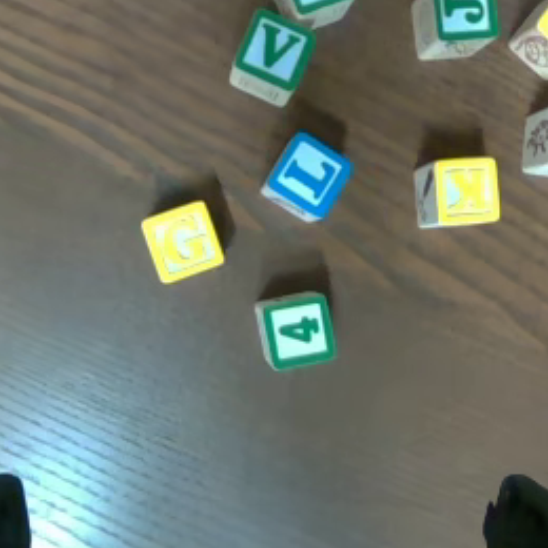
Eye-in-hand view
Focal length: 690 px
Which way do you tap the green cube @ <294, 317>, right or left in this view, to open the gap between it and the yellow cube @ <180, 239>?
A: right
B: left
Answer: A: right
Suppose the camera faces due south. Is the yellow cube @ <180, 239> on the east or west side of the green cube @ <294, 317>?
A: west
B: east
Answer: B: east
